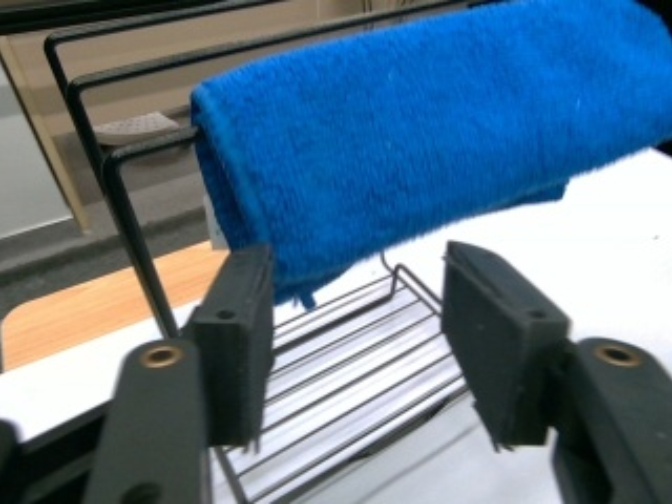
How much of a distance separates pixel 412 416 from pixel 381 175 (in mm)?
252

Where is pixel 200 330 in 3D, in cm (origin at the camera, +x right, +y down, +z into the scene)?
(-2.2, 1.3, 7.2)

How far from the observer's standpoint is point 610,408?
0.057 meters

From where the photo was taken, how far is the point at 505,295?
80mm

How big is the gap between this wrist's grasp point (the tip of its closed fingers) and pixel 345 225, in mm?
28

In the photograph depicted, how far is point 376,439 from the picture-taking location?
0.326 metres

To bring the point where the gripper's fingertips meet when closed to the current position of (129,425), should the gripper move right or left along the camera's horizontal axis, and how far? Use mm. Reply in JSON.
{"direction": "left", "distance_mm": 29}

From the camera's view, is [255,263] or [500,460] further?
[500,460]

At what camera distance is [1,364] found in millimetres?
1046

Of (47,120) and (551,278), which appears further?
(47,120)

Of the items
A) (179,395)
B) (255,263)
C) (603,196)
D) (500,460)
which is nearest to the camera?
(179,395)

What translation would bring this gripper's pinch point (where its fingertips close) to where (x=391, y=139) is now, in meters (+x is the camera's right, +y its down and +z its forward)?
(0.013, -0.042, 0.025)

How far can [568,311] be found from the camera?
0.422 meters

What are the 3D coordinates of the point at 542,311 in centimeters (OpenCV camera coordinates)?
(3.3, 0.9, 7.4)

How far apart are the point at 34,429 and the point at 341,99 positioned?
0.332 m

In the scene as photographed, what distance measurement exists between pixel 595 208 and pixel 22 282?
138.7cm

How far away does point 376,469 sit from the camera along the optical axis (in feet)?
1.021

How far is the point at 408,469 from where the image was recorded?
312mm

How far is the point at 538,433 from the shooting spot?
0.076 meters

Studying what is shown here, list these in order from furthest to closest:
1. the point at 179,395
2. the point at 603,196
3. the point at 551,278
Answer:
the point at 603,196
the point at 551,278
the point at 179,395

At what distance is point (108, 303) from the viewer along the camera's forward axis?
0.429m

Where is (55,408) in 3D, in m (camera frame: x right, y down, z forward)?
(-0.211, 0.118, 0.329)

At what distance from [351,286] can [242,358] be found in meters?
0.364

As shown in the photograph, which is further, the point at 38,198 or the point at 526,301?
the point at 38,198

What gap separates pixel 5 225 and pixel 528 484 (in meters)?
1.438

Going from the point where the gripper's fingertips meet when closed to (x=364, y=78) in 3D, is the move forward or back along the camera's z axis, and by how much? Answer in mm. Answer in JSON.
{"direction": "forward", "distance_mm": 25}

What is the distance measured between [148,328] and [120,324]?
4.1 cm
